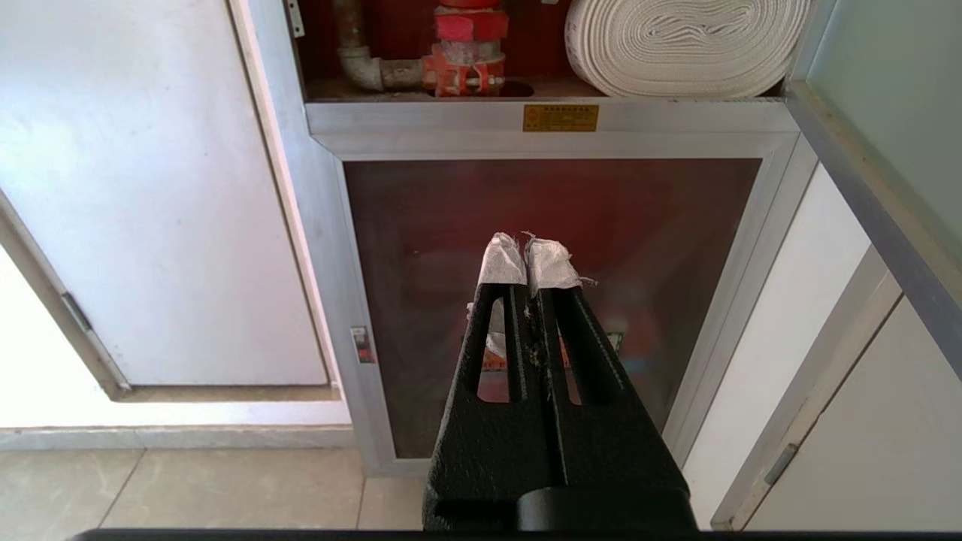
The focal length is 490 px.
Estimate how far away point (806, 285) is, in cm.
65.0
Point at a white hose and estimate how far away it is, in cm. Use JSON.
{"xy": [652, 47], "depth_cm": 56.4}
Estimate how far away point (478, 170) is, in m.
0.62
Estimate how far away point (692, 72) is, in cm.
57.4
